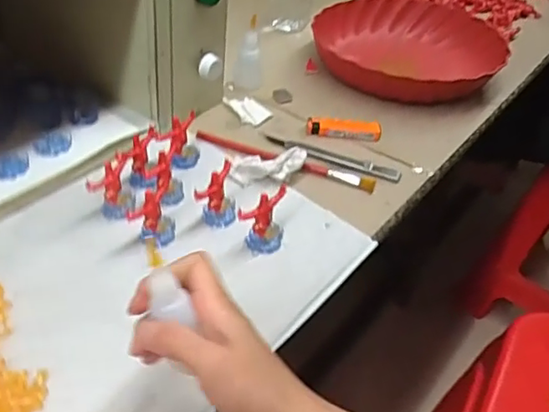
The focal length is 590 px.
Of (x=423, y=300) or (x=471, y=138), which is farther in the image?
(x=423, y=300)

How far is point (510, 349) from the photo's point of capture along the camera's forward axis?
0.787 metres

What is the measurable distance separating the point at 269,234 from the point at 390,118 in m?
0.281

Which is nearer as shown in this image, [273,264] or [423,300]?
[273,264]

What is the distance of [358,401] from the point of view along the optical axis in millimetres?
1261

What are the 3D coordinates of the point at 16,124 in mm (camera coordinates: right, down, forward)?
(-273, -87, 597)

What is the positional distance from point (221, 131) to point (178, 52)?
0.348 ft

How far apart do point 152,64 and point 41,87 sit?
0.489 feet

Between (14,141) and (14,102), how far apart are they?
6.1cm

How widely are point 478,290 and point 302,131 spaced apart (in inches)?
35.12

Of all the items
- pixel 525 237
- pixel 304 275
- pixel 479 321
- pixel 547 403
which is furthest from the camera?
pixel 479 321

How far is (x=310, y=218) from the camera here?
1.817ft

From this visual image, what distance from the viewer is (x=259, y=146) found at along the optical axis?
63.4 centimetres

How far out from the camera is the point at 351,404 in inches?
49.78

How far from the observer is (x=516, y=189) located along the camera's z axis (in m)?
1.885

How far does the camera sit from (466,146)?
0.690 metres

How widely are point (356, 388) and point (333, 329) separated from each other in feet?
0.444

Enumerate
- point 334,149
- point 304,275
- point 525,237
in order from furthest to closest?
1. point 525,237
2. point 334,149
3. point 304,275

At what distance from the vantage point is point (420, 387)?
1.327 m

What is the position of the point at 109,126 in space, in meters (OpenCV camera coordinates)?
(-0.174, -0.084, 0.603)

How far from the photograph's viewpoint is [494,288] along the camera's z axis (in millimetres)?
1385

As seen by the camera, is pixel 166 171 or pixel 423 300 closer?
pixel 166 171

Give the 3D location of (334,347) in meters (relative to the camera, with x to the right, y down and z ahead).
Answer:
(0.125, 0.299, 1.261)
